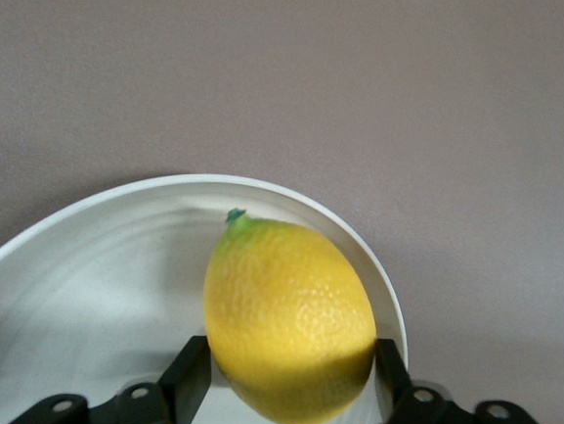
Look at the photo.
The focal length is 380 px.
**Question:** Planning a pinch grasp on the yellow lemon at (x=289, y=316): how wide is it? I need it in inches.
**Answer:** Roughly 2.5 inches.

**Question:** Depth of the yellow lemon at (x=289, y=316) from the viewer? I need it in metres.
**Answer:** Around 0.122 metres.

